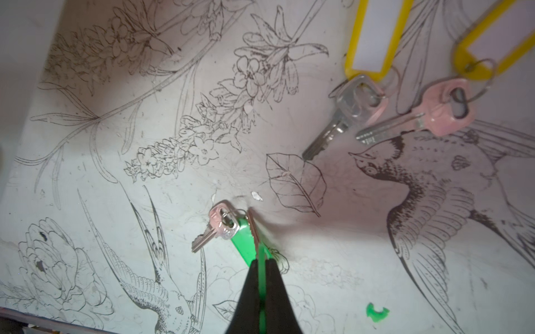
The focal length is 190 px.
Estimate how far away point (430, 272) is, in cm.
11.4
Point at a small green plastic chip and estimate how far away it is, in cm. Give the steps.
Position in the image: (376, 314)
Opposite edges: (366, 310), (385, 317)
Size in the image = sqrt((385 - 366)^2 + (317 - 310)^2) = 20 px
Physical size ≈ 1.3 cm
Depth = focal length * physical size / size in the image = 190 * 1.3 / 20 = 12.3 cm
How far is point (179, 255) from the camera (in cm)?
16.1
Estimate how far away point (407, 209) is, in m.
0.11
